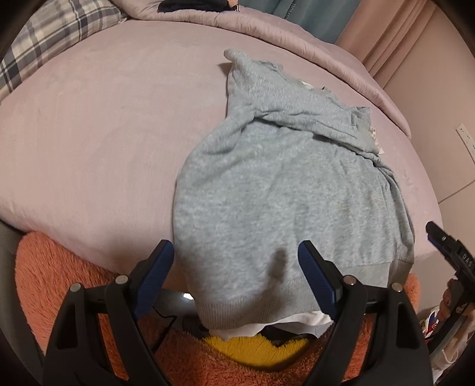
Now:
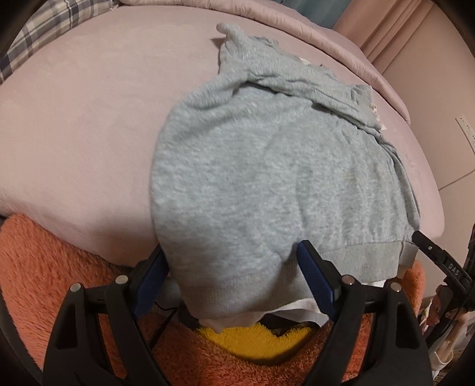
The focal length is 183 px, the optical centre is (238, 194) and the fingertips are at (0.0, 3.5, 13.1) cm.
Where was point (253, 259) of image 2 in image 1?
[257, 282]
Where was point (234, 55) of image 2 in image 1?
[241, 87]
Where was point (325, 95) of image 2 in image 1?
[326, 126]
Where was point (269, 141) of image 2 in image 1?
[272, 182]
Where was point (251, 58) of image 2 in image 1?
[257, 91]
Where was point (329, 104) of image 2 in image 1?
[329, 135]
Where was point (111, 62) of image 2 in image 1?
[122, 88]
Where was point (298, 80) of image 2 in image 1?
[300, 113]
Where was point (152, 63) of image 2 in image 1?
[163, 94]
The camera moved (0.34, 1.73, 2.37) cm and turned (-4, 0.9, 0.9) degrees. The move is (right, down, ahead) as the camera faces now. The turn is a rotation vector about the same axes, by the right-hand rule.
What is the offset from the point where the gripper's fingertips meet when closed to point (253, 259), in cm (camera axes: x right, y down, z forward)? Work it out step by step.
Same point in image 1: (257, 282)
Lens distortion: small
Corrected for the turn = (257, 282) rotated by (4, -0.9, -0.9) degrees = (255, 266)
Shift in y = 266 - 259 = 7 px, too small to triangulate
Depth ≈ 10.0 cm
Right of the camera ≈ 0.9 cm
Down from the camera ≈ 3.7 cm
From the fingertips = (right, down, depth) - fingertips = (0.9, 3.7, 10.0) - (0.0, 3.5, 13.1) = (0.9, 0.2, -3.1) cm
If I closed now, would that point be between the fingertips? maybe
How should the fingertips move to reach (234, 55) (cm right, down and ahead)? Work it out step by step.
Same point in image 1: (241, 87)
Lens distortion: too large to triangulate
Depth ≈ 18.5 cm
Right of the camera ≈ -0.5 cm
Down from the camera ≈ -17.9 cm
From the fingertips = (right, down, depth) - fingertips = (-0.5, -17.9, 18.5) - (0.0, 3.5, 13.1) = (-0.5, -21.4, 5.4) cm
If I closed now, would that point be between the fingertips? no
